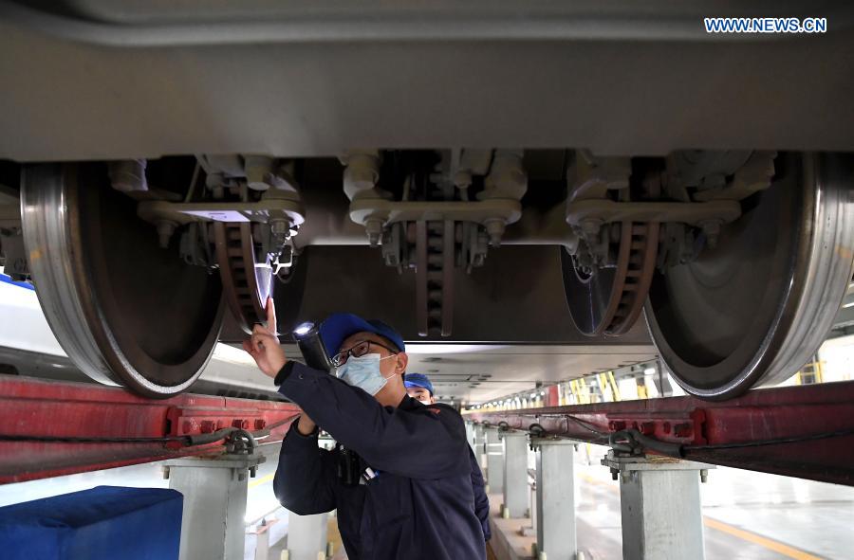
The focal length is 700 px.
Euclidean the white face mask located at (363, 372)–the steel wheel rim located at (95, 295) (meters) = 0.61
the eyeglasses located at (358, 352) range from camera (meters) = 1.65
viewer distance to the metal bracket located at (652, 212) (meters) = 1.58
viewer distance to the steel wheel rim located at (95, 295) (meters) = 1.48
